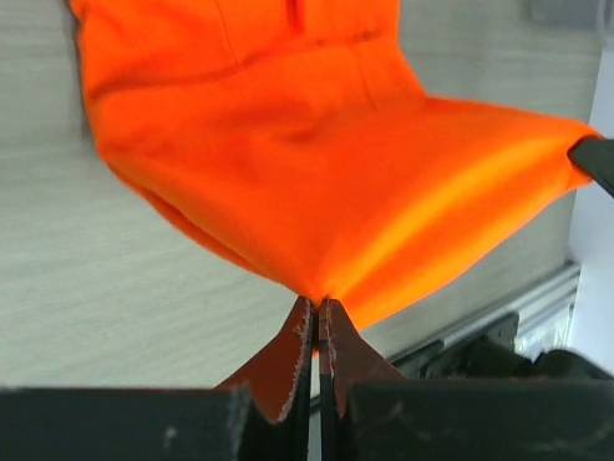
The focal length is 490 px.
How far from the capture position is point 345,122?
301 mm

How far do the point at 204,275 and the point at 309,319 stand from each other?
21.5cm

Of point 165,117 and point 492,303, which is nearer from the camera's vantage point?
point 165,117

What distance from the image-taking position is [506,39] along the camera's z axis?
47.7 cm

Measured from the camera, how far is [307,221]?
0.192 m

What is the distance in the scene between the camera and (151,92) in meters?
0.255

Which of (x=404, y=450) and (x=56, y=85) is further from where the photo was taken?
(x=56, y=85)

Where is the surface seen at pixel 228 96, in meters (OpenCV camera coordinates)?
(-0.044, -0.076, 0.281)

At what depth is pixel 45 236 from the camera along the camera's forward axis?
255mm

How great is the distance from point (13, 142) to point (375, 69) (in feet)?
0.752

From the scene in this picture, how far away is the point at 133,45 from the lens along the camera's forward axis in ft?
0.817

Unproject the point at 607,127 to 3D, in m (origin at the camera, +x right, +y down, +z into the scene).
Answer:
(0.433, -0.149, 0.684)

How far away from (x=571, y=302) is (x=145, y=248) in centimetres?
72.4

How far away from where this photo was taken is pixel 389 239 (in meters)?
0.192

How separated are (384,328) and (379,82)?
0.230m

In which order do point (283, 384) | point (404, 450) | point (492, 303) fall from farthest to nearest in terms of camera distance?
point (492, 303), point (283, 384), point (404, 450)

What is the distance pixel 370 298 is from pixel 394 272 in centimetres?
1.8

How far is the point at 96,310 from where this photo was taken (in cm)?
28.1

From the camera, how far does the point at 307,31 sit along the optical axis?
0.311m

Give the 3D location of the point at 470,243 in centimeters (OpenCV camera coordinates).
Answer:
(7.6, 0.6, 22.4)

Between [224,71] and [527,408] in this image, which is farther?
[224,71]

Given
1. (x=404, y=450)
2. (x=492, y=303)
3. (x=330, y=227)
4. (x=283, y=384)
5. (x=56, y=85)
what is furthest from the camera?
(x=492, y=303)

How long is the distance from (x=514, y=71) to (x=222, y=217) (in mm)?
426
